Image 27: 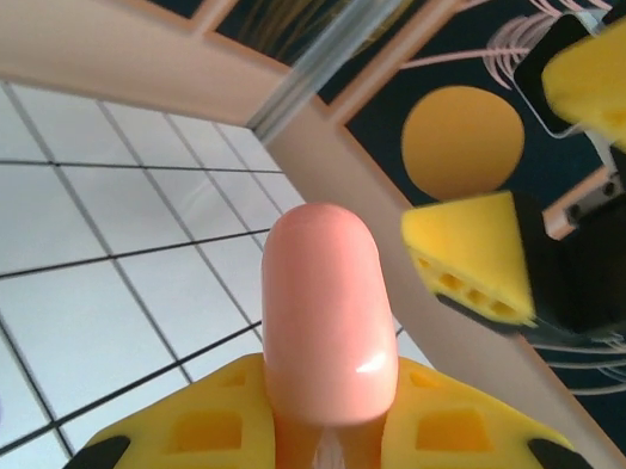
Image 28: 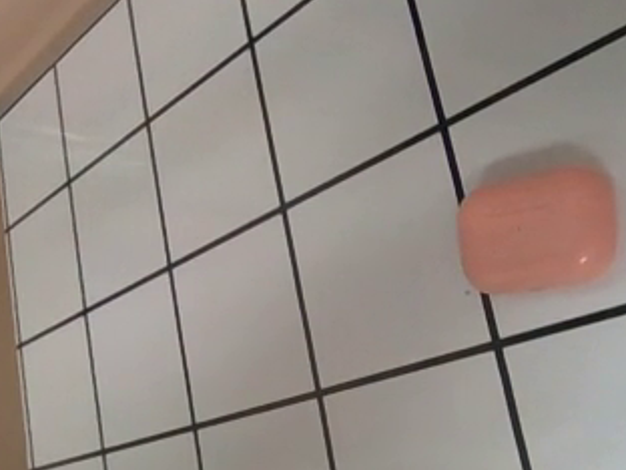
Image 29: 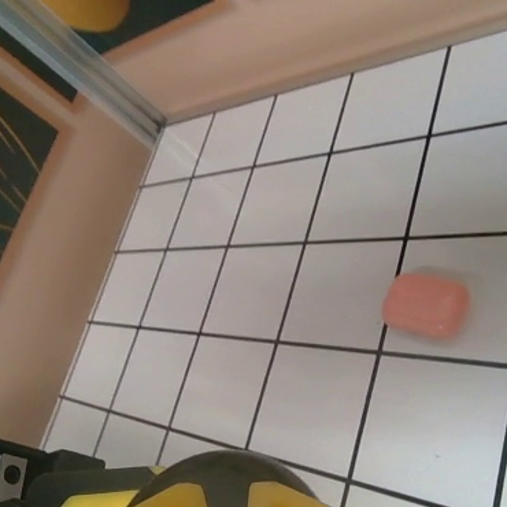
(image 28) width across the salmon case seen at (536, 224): 5.6 cm
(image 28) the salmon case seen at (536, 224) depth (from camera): 29.6 cm
